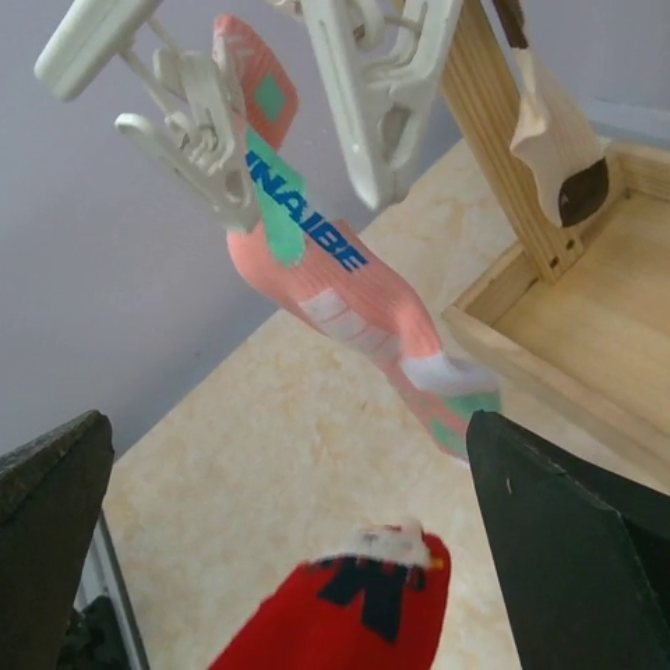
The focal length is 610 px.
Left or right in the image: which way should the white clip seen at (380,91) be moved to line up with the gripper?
left
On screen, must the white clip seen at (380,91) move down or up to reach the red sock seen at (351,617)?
down
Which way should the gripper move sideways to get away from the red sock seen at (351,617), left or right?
left
